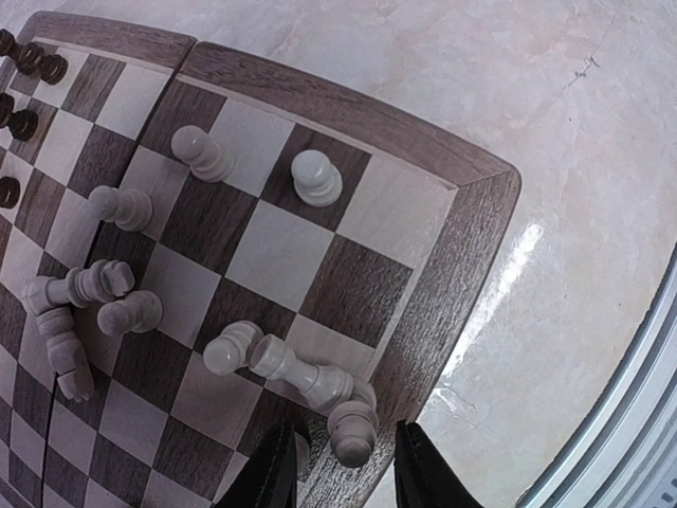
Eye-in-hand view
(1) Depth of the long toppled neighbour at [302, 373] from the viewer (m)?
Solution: The depth is 0.111 m.
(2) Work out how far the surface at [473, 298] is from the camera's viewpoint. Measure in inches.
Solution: 5.0 in, roughly.
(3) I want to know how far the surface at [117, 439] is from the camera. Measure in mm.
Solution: I'd say 128 mm.
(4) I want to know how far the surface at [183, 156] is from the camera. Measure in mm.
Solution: The surface at [183, 156] sits about 106 mm away.
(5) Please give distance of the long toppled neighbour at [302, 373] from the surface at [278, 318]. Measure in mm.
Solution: Approximately 24 mm.
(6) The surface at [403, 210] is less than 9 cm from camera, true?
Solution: nope
